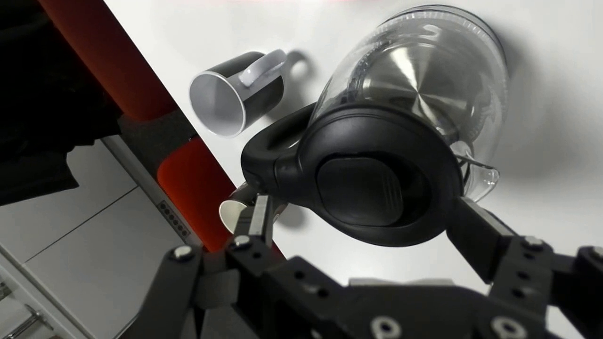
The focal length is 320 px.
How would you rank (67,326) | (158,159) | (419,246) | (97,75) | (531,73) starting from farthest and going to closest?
(158,159) > (67,326) > (97,75) > (419,246) > (531,73)

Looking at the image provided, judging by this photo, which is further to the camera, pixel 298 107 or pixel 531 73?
pixel 298 107

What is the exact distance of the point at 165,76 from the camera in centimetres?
55.9

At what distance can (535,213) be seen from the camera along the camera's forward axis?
38.6 centimetres

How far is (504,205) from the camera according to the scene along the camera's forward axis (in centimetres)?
39.9

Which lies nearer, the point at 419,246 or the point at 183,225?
the point at 419,246

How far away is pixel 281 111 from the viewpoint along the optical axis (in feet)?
1.58

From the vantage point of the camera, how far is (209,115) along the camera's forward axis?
17.21 inches

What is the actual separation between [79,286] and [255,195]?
1.68m

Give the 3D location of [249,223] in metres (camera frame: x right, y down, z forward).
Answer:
(-0.020, 0.023, 0.135)

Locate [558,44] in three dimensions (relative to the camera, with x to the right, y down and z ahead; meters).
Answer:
(0.241, -0.114, 0.297)

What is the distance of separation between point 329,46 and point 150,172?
2009mm

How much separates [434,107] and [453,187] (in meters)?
0.07

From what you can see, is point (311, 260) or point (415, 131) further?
point (311, 260)

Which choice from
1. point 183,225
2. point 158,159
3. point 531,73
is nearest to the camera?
point 531,73

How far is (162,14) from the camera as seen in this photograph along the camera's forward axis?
49.3cm

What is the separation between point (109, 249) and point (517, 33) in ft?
6.78

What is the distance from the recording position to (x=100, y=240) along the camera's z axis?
1.81 m

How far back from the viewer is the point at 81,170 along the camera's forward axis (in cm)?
183.7

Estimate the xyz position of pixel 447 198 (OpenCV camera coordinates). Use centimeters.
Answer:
(8.8, 1.7, 18.8)

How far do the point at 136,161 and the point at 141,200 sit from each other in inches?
10.20

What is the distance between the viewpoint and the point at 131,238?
1.93m

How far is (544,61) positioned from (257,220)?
1.081 ft
